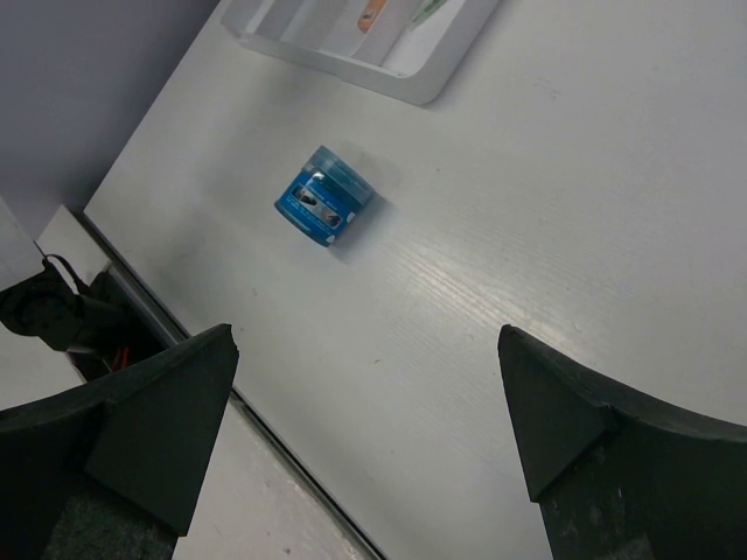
**Question:** how much further forward from the fingertips to the white divided tray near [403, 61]
**Answer:** 0.390 m

